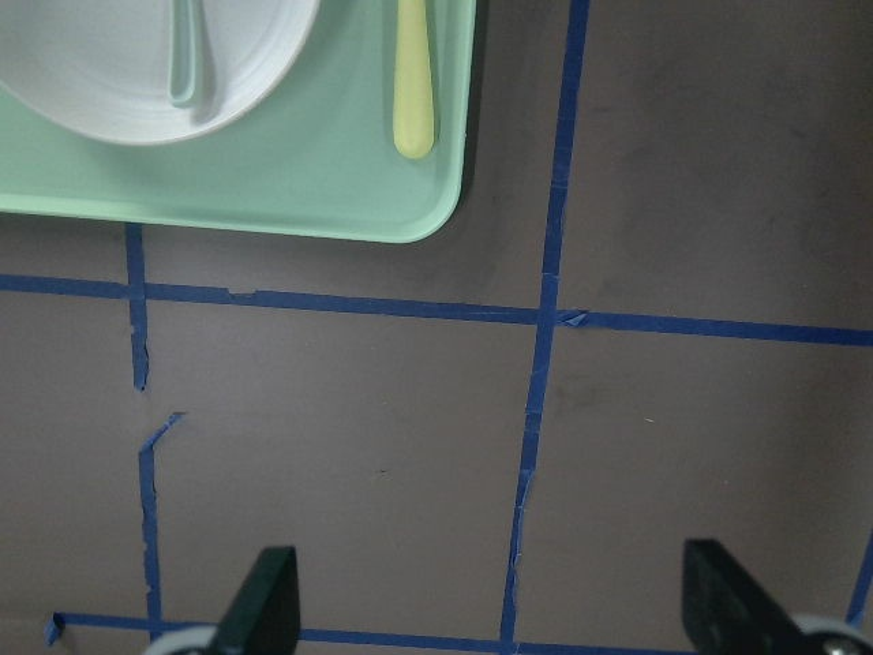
### Starting from the current fingertip position, how should the arm move in the gripper frame to reach the green tray near (310, 164) (centimeters)? Leave out the unit. Positive means right and up and forward.
(-8.6, 13.0, 20.9)

### lateral offset of the plate near (86, 62) from the gripper fingers (centimeters)? Leave out the unit. Positive means right.
-20.1

### How far forward of the tool tip is the plate near (86, 62), along the tool axis (centimeters)? Leave out the unit.
19.3

### In the camera's picture, would you move the gripper up or down to point at the plate near (86, 62)?
up

